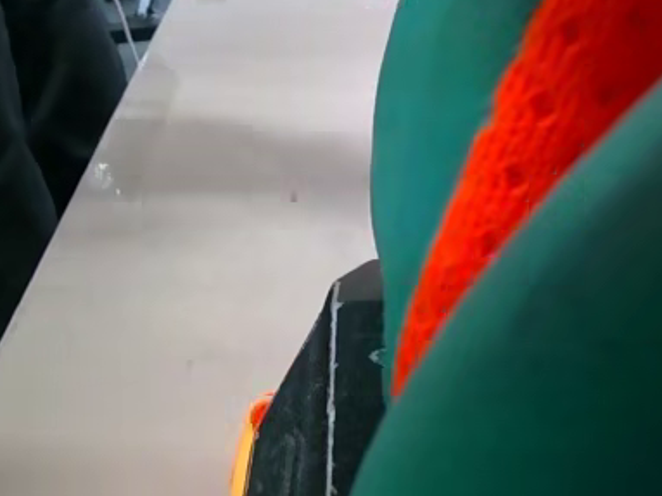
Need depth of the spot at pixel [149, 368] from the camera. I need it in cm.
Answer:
around 29.1 cm
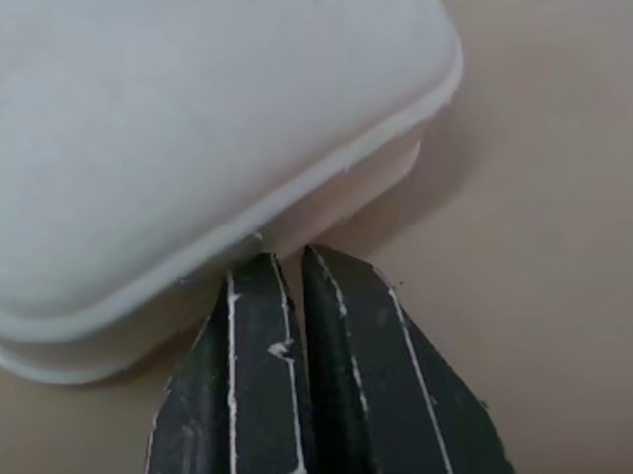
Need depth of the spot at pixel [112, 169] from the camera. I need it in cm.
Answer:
around 8.2 cm
